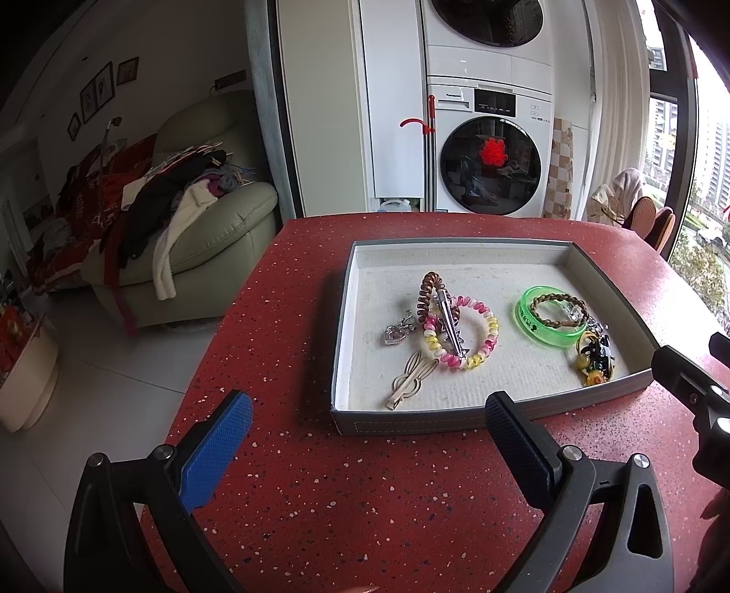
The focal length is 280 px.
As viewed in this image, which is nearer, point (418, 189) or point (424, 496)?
point (424, 496)

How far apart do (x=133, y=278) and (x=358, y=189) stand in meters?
0.938

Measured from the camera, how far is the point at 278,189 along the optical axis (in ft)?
3.338

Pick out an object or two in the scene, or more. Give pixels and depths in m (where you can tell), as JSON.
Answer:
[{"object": "brown coil tie", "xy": [426, 297]}, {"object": "silver charm", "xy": [396, 331], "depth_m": 0.238}, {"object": "silver clip", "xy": [450, 327], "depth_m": 0.218}, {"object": "beige rabbit clip", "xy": [408, 381], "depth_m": 0.200}, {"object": "pink-yellow coil bracelet", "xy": [484, 353]}, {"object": "green bangle", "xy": [546, 333]}]

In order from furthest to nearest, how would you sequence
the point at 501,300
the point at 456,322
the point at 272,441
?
the point at 501,300
the point at 456,322
the point at 272,441

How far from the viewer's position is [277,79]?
2.330 ft

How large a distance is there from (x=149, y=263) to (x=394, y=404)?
1.008 metres

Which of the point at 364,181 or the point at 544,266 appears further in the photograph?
the point at 364,181

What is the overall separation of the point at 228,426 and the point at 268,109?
3.605ft

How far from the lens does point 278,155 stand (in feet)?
3.005

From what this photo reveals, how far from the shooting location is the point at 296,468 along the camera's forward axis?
6.37 inches

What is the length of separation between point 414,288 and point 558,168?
4.458 ft

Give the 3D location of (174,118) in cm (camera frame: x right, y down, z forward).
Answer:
(-110.3, -110.6, 103.2)

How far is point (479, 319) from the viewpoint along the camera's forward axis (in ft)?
0.804

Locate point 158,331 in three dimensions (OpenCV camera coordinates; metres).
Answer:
(-1.024, 0.097, 1.094)

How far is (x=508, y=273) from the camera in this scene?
30.0 cm

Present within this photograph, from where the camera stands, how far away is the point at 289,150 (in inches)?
35.49

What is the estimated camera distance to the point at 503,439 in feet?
0.271
